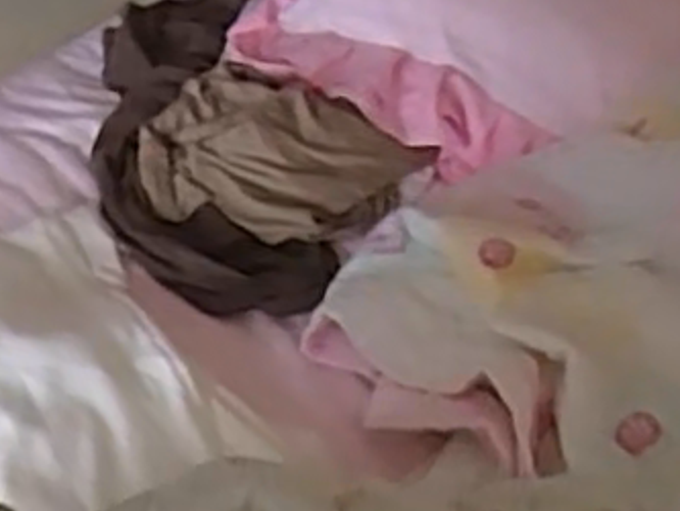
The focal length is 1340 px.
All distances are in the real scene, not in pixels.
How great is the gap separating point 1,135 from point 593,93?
52.9 cm

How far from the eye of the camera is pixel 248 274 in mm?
1090

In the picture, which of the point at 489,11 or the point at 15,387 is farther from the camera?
the point at 489,11

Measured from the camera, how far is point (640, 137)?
3.668ft

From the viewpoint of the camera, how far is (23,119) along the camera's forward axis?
1219 millimetres

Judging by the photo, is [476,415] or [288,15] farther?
[288,15]

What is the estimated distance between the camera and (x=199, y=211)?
1151 mm

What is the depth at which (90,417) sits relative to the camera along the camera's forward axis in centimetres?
97.3

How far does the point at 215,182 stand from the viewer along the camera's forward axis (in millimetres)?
1162

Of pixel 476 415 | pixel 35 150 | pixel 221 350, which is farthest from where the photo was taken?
pixel 35 150

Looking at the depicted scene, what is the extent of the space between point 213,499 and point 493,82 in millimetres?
558

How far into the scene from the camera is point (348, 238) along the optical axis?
1.14m

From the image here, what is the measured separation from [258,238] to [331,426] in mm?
194

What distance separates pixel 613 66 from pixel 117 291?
46.9cm

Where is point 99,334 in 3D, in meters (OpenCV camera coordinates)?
(-0.185, 0.061, 1.020)

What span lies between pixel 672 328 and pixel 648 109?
0.681 feet

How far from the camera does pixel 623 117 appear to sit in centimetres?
113.4

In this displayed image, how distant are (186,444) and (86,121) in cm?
37.2

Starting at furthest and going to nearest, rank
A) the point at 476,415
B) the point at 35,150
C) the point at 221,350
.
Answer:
the point at 35,150
the point at 221,350
the point at 476,415

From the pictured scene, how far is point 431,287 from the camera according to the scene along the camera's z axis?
1.07 m

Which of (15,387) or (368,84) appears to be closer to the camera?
(15,387)

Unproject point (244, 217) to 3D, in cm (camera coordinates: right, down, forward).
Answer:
(-8.2, -3.2, 114.7)

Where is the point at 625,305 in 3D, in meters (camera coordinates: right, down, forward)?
(0.215, 0.037, 1.032)
